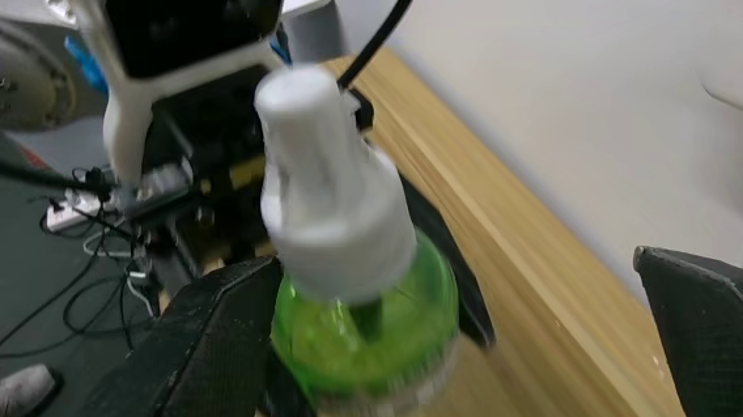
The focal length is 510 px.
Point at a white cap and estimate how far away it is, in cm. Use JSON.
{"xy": [335, 216], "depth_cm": 9.5}
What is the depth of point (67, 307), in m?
1.077
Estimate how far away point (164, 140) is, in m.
0.143
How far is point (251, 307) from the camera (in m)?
0.085
